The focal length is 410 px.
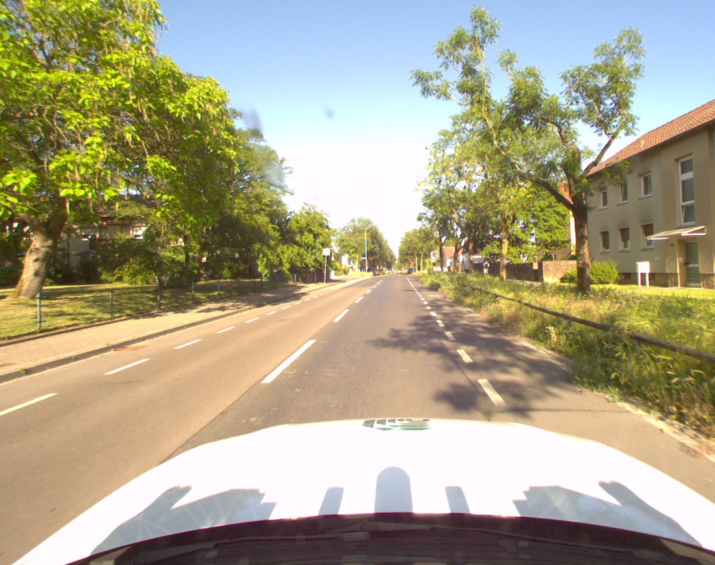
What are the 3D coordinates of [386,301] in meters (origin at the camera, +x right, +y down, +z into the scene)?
(1.23, 0.76, 16.91)

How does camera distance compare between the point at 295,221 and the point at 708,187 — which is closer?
the point at 708,187

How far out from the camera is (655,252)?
20199 millimetres

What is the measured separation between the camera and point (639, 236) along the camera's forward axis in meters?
21.4

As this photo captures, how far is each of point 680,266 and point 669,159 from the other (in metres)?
5.12

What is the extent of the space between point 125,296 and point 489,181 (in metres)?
17.0

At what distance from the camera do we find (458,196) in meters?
34.6

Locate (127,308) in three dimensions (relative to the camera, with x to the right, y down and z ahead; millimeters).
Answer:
(-7750, 840, 14695)

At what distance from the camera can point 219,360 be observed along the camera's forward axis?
6.88m

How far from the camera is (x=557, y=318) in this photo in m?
7.53

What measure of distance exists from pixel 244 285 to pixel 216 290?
507 centimetres

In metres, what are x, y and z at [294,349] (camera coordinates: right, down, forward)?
(-1.10, 1.17, 7.52)

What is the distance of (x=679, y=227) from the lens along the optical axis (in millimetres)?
18150

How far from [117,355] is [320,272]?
3773 cm

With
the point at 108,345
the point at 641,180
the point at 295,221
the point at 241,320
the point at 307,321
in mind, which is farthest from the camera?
the point at 295,221

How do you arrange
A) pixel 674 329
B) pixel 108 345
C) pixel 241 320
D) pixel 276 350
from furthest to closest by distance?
pixel 241 320, pixel 108 345, pixel 276 350, pixel 674 329

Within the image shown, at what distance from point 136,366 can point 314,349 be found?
2.78m

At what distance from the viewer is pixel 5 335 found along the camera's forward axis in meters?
9.76

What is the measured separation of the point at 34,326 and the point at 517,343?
439 inches

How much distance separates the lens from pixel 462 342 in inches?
306

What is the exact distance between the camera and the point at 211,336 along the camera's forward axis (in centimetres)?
966

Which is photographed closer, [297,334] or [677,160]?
[297,334]

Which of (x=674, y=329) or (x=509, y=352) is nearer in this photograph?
(x=674, y=329)
